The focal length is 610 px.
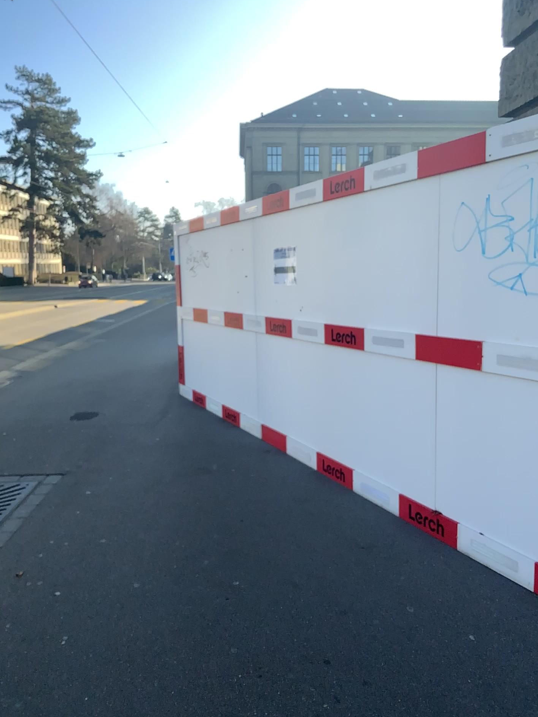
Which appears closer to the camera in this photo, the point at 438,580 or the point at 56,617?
the point at 56,617

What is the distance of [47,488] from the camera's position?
4.35 m

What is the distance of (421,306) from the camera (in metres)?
3.43

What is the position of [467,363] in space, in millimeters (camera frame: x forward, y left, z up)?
(3118, -1012, -24)

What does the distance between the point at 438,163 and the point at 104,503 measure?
2.92 metres

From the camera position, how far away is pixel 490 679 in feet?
7.34

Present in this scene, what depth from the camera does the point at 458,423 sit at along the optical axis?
322 centimetres

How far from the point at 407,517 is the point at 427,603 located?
892 mm

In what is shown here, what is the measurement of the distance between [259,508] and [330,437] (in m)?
0.84

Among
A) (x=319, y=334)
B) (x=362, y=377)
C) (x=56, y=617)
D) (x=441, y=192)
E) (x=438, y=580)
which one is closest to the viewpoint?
(x=56, y=617)

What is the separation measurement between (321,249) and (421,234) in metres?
1.10

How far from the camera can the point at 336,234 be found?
13.7 feet

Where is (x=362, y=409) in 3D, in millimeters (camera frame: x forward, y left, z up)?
(4057, -616, -334)

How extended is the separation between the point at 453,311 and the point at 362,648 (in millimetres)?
1698

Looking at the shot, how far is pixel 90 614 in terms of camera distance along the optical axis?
2.74m

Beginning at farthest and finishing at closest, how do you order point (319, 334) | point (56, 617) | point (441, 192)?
1. point (319, 334)
2. point (441, 192)
3. point (56, 617)

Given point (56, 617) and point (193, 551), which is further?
point (193, 551)

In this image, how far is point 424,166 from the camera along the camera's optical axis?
3235 mm

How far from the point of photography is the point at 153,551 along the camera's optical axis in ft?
10.9

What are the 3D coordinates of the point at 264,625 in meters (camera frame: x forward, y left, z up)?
(2.61, 0.02, -1.14)

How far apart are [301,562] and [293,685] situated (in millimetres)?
938

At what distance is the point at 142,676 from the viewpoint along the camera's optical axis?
91.0 inches

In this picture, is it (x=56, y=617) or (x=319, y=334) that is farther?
(x=319, y=334)
